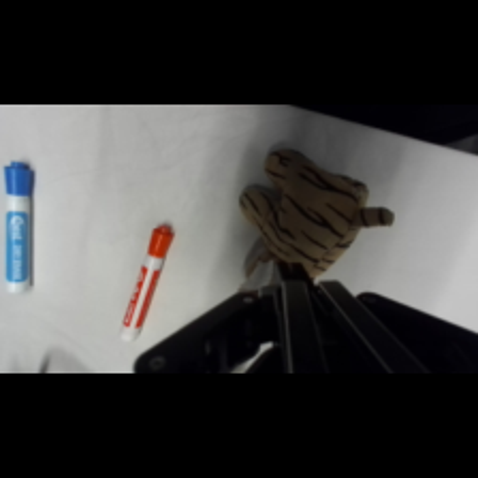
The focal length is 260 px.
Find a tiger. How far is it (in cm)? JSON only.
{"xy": [306, 214], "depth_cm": 19.3}
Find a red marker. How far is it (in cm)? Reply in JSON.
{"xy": [146, 280], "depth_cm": 24.1}
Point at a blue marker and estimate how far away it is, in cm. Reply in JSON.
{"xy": [18, 225], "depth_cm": 23.6}
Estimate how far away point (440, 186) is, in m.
0.232
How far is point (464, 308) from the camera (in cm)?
25.7
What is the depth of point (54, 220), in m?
0.247
